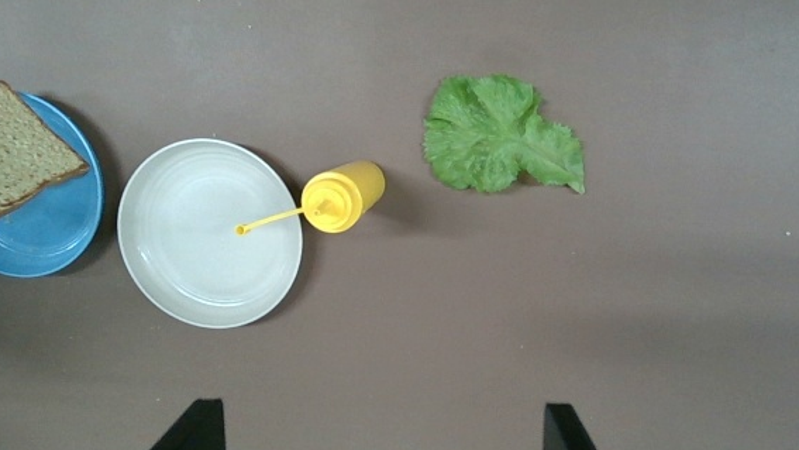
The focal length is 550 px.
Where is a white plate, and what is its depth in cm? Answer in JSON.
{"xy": [210, 277], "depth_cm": 58.3}
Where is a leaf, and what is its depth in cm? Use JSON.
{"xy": [488, 136], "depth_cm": 52.6}
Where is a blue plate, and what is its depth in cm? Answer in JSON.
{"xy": [34, 241], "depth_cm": 58.7}
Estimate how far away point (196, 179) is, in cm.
56.6
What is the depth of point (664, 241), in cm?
53.9
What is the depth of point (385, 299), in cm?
57.6
